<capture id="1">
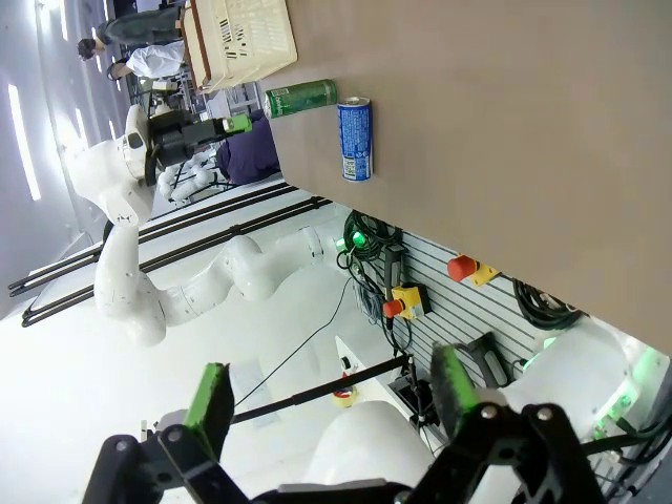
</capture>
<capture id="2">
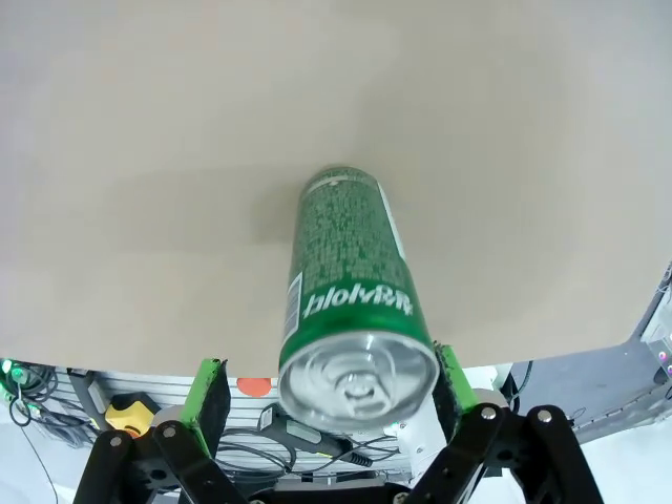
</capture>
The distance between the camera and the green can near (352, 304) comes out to 111 mm.
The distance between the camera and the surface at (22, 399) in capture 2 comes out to 486 mm.
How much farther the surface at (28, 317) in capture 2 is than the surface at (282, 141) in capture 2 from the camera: 74 mm.
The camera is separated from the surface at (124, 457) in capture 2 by 84 mm.
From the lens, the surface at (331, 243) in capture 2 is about 141 mm away.
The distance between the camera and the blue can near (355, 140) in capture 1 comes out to 580 mm.
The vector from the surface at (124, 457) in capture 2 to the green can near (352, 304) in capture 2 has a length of 80 mm.
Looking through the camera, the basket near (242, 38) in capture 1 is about 688 mm away.
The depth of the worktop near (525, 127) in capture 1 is 322 mm.
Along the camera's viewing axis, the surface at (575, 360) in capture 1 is 413 mm out.
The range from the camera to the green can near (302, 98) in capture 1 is 635 mm.
